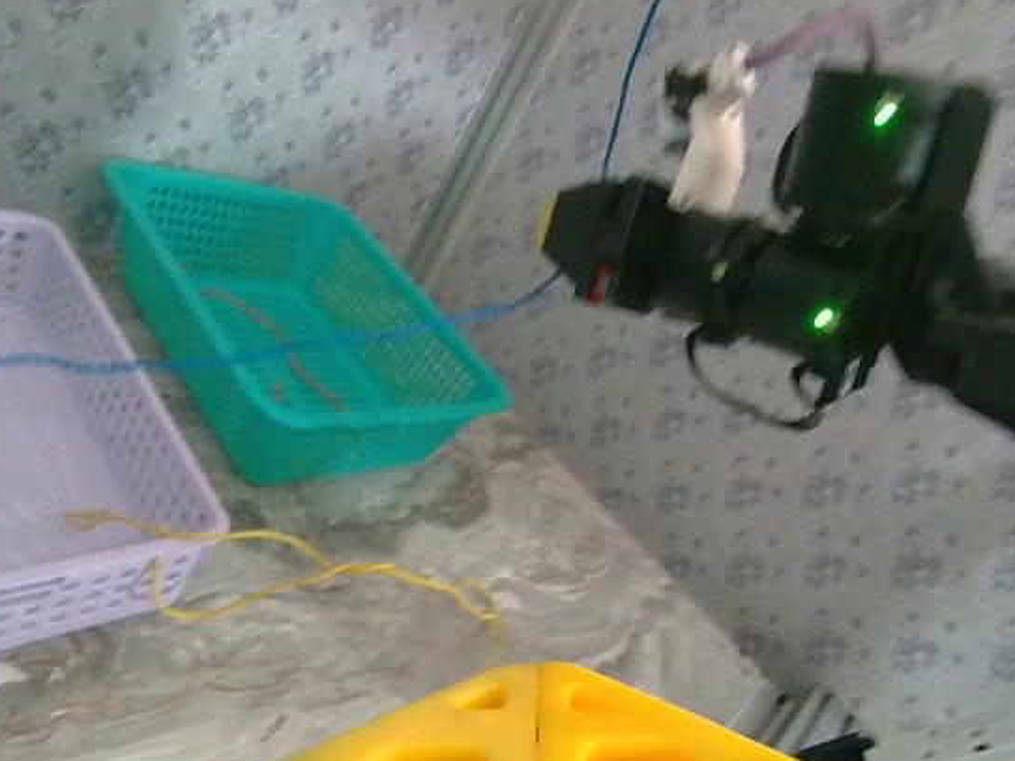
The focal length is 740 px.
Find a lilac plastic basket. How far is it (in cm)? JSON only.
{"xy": [21, 447], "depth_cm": 49.4}
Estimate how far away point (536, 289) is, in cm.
94.4
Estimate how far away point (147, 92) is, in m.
0.637
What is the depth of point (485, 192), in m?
0.969
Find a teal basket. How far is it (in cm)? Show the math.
Position in the image: (238, 267)
Endpoints: (220, 177), (394, 466)
Size in the image = sqrt((394 - 220)**2 + (466 - 177)**2) = 337 px
Physical size ~ 33.6 cm
Distance from the camera = focal length * physical size / size in the image = 740 * 33.6 / 337 = 73.8 cm
